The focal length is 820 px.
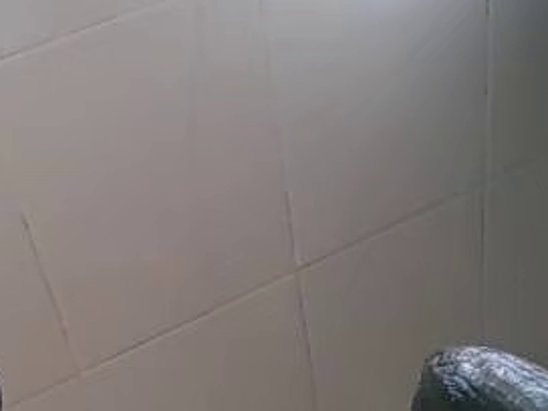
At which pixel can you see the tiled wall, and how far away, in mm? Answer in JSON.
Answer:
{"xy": [111, 107], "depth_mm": 538}

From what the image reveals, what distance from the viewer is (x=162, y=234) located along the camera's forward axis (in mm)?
593

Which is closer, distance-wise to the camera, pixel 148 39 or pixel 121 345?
pixel 148 39

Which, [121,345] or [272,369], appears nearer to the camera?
[121,345]

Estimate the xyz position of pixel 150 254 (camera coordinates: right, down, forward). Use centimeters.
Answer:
(-9.1, 3.6, 59.5)

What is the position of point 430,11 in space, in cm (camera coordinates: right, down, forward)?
(11.2, -14.1, 64.6)

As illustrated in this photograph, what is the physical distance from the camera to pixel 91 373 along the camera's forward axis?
1.999 ft

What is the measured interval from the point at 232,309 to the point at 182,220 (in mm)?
100

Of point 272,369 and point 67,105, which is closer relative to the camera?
point 67,105

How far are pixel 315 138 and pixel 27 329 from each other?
25.5cm

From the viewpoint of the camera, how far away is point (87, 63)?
518 millimetres

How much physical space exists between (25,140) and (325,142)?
23.3 centimetres

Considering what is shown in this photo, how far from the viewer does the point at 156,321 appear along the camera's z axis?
2.042 feet

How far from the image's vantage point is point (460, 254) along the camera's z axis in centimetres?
77.9

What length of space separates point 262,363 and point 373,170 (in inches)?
7.30

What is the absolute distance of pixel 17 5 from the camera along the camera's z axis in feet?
1.57

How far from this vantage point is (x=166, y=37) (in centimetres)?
54.3

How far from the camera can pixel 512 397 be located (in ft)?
0.28
